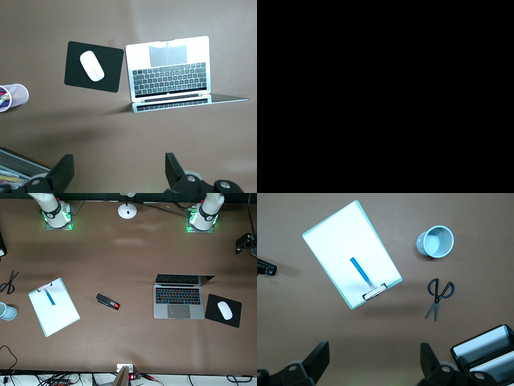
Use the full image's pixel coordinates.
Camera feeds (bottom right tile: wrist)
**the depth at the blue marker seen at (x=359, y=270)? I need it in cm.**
53.8 centimetres

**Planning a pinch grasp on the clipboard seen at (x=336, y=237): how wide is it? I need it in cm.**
22.0 centimetres

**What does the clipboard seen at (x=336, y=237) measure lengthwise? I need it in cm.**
30.9 centimetres

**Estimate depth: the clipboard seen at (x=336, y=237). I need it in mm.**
527 millimetres

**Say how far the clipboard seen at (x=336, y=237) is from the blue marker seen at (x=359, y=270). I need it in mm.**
133 millimetres

